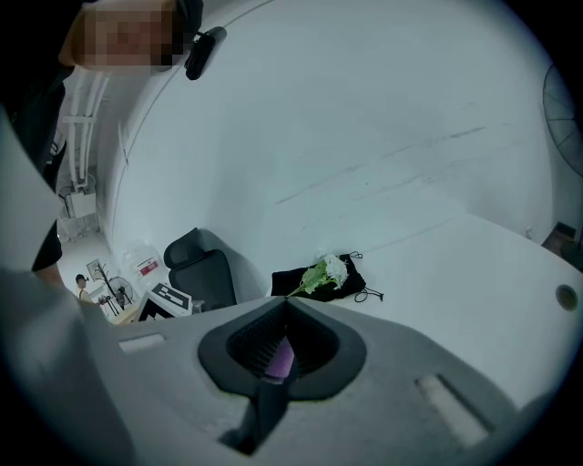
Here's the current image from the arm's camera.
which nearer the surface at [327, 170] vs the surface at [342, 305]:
the surface at [342, 305]
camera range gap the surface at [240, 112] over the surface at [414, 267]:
12.3 cm
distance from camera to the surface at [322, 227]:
50.5 cm
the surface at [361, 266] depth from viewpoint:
43.5 cm
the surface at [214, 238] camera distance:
67.1 cm
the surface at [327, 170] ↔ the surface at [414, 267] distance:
40.2 cm
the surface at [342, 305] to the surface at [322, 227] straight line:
27.6 cm
